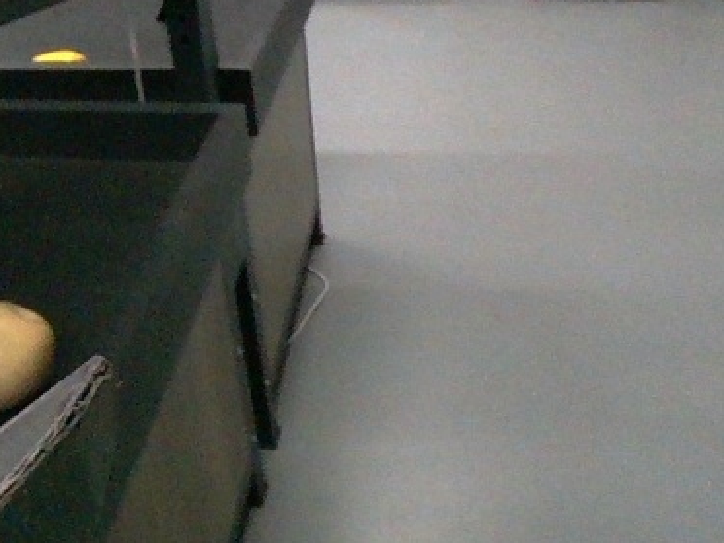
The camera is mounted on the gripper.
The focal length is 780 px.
The surface at (8,522) has a depth from the camera of 7.6 centimetres.
The real-world distance between the surface at (16,487) and the surface at (8,452) is approximately 0.5 centimetres.
From where the picture was taken, the surface at (8,452) is about 8.1 centimetres away.
The distance separating the surface at (8,522) and the surface at (102,427) is roughly 2.1 centimetres.
In camera coordinates, the surface at (16,487) has a depth of 7.7 centimetres.
